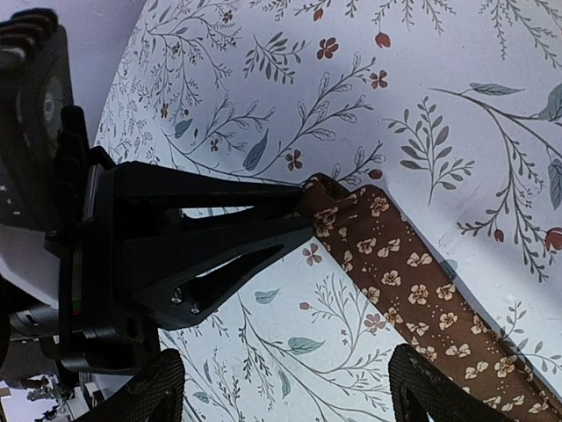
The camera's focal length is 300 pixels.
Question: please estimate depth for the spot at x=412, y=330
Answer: 14 centimeters

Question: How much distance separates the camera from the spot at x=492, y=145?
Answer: 12 centimeters

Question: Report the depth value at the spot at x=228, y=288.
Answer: 13 centimeters

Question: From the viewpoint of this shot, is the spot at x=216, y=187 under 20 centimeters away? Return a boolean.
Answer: true

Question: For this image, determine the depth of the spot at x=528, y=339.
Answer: 11 centimeters

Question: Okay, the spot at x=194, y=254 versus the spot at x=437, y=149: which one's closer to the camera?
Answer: the spot at x=194, y=254

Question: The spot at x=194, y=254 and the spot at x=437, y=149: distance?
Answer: 13 centimeters

